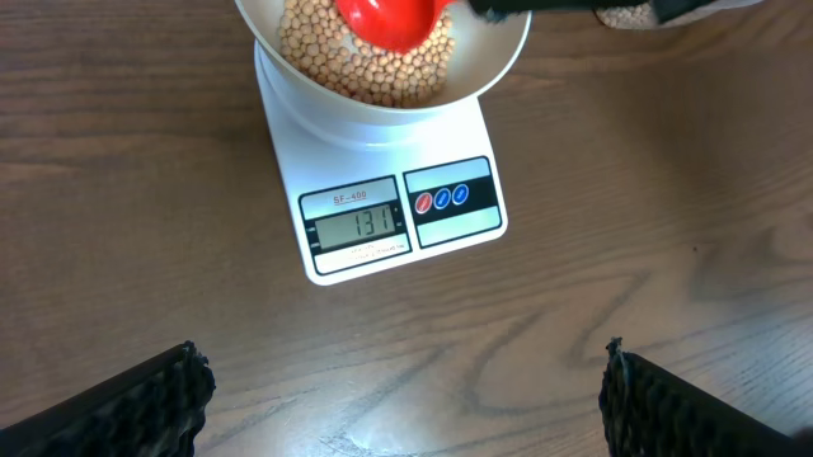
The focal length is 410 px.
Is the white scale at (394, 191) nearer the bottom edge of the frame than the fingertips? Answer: No.
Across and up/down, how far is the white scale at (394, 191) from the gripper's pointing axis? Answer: It's 1.0 cm to the left and 3.0 cm down.
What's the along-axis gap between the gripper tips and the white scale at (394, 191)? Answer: I'd say 19.8 cm.
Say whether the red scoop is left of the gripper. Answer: Yes.
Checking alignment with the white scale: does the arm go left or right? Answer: The white scale? left.
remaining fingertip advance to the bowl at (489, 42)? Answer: Roughly 20.6 cm.
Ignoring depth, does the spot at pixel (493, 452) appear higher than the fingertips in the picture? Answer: No.
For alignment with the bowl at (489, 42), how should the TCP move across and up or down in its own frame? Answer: In gripper coordinates, pointing the fingers straight at the bowl at (489, 42) calls for a shift of 4.9 cm to the right and 6.4 cm up.
